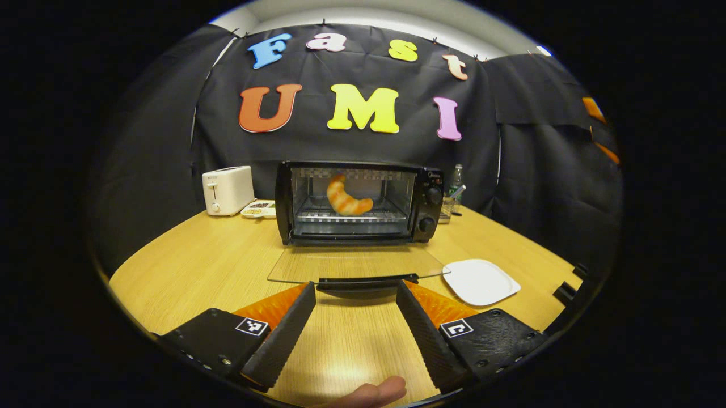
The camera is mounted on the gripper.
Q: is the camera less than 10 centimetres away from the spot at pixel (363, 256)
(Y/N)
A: N
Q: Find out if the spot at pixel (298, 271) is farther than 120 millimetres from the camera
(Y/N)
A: Y
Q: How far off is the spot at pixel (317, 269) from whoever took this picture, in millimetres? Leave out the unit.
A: 279
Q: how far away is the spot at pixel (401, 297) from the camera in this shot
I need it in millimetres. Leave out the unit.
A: 126
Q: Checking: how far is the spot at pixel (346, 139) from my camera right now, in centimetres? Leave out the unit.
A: 71.3
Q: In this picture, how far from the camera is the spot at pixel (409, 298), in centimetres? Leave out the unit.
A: 11.0
